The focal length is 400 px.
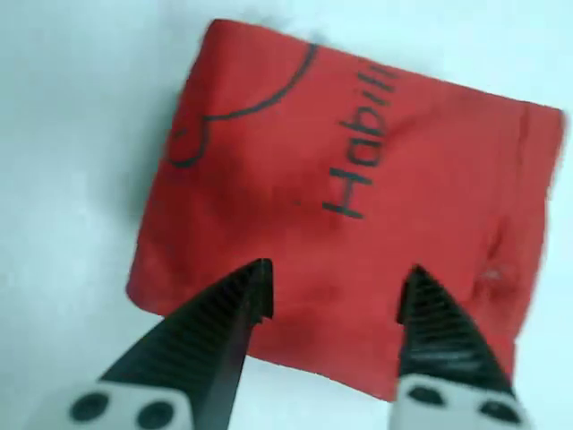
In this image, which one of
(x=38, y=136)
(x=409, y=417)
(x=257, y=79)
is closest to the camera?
(x=409, y=417)

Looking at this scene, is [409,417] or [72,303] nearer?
[409,417]

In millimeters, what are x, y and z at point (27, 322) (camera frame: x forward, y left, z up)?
(219, 145, -58)

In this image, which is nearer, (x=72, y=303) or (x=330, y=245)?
(x=330, y=245)

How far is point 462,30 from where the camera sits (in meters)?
0.227

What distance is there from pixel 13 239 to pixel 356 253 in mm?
181

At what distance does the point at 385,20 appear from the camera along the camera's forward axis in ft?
0.726

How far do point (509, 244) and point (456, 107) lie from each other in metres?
0.059

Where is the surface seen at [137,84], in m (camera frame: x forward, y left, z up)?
(0.210, 0.082, 0.068)

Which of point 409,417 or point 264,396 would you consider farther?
point 264,396

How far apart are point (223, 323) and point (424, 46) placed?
0.640 ft

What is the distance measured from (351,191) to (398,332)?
0.197 ft

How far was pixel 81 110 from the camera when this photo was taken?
20.8 cm

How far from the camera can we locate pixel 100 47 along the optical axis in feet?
0.676

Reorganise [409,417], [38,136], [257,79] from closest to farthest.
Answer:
1. [409,417]
2. [257,79]
3. [38,136]

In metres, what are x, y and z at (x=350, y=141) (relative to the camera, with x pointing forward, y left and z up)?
(0.153, -0.021, 0.028)

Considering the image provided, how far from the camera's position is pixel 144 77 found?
0.689 feet

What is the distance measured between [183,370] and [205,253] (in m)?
0.072

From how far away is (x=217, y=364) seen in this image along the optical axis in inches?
3.47

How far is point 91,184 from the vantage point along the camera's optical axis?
0.699 ft

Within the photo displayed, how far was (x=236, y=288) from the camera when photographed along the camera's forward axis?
0.117 m

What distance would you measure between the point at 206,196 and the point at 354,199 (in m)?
0.056

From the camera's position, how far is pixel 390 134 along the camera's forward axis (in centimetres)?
15.6
